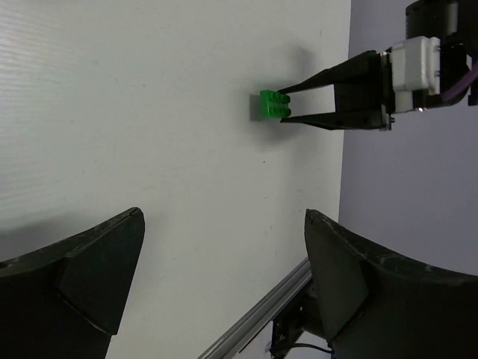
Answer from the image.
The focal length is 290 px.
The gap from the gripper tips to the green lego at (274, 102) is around 23.5 centimeters.
